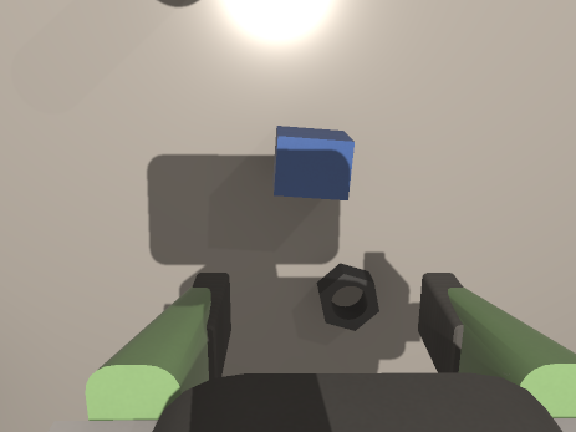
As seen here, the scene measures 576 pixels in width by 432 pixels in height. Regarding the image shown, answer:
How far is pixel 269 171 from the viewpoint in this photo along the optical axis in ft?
0.781

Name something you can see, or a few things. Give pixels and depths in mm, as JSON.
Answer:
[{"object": "nut", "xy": [352, 311], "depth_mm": 252}, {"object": "block", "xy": [312, 163], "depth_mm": 205}]

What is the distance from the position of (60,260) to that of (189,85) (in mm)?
101

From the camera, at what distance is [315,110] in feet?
0.758

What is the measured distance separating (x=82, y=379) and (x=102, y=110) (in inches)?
5.23

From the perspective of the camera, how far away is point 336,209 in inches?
9.61

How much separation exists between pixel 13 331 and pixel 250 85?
16.2cm

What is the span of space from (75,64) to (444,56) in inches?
6.13

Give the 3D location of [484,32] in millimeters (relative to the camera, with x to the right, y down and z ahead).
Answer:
(84, -78, 224)

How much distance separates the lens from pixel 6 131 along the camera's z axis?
0.752 feet

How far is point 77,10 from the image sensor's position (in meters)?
0.216

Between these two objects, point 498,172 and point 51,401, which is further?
point 51,401

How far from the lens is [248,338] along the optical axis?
0.261m

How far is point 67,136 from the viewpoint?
0.756ft

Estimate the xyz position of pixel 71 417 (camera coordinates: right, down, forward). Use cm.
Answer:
(-10.9, 10.2, 27.0)

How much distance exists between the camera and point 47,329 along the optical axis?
25.6 centimetres
